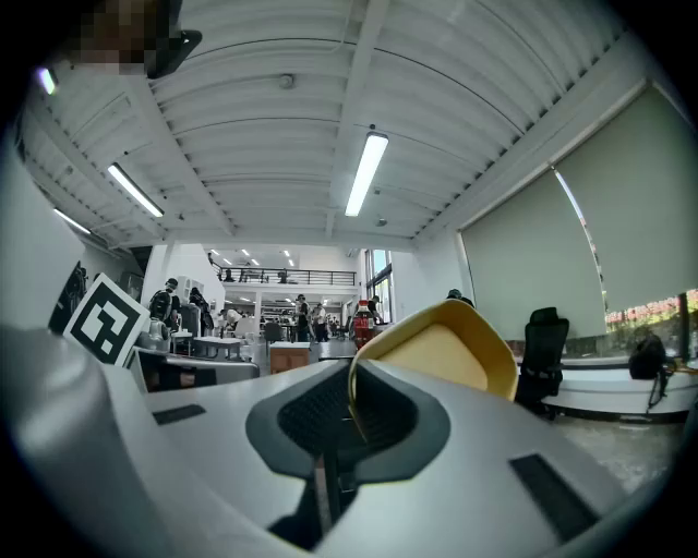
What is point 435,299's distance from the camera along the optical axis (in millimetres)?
2767

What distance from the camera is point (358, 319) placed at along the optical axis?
504 millimetres
